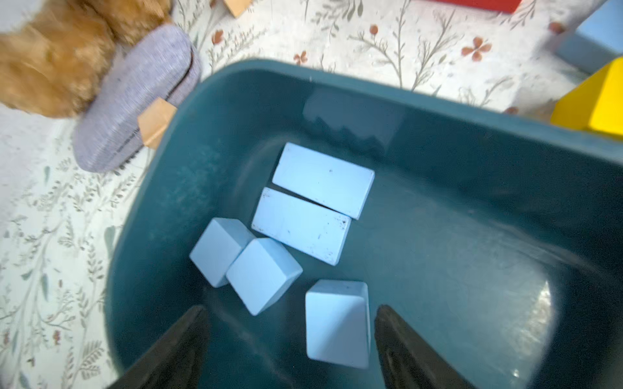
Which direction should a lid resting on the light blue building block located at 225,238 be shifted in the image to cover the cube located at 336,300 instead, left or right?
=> Right
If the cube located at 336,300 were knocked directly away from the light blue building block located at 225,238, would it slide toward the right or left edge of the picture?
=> Right
